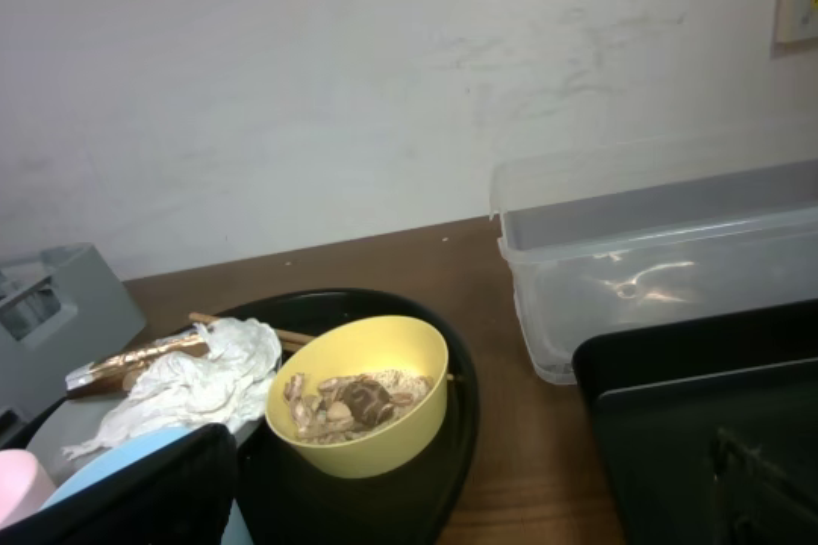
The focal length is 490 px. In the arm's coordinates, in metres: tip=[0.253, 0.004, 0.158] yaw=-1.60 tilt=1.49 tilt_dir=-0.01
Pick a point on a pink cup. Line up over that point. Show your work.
Pink cup: at (21, 486)
Spot straight below the gripper: below the image
Gap right in the image ~ -0.231 m
Gap up in the image ~ 0.082 m
Image right, in the arm's axes = (cos(yaw), sin(yaw)) = (cos(-1.60), sin(-1.60)) = (-0.029, -1.000)
Image up, in the arm's axes = (-sin(yaw), cos(yaw)) = (1.000, -0.029)
Move = gap right * image right + gap up * image up = -0.231 * (-0.029, -1.000) + 0.082 * (1.000, -0.029) = (0.089, 0.229) m
Target = tip + move = (0.253, 0.004) + (0.089, 0.229) = (0.342, 0.233) m
Length of the move = sqrt(0.089**2 + 0.229**2) = 0.246 m
Lined up to begin with (within 0.02 m)? 0.246 >= 0.02, so no
